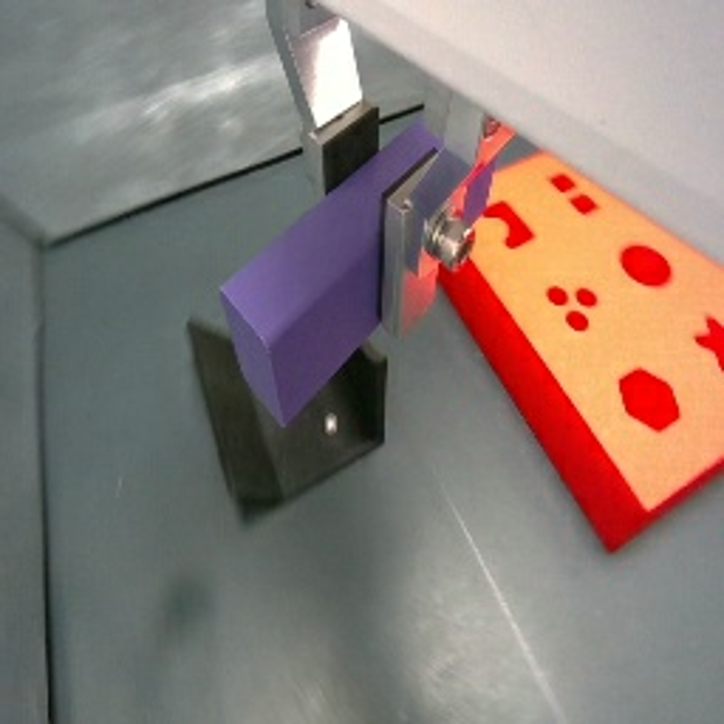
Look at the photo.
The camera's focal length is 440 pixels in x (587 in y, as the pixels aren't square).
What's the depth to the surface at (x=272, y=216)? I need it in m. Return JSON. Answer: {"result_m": 0.441}
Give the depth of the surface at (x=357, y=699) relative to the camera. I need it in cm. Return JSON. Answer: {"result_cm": 24.2}
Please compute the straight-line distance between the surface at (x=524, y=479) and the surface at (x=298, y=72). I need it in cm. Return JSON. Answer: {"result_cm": 25.0}
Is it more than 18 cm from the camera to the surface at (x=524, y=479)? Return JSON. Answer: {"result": true}
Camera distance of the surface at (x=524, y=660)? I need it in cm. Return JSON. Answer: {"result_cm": 24.9}
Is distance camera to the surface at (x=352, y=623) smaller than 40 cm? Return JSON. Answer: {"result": true}
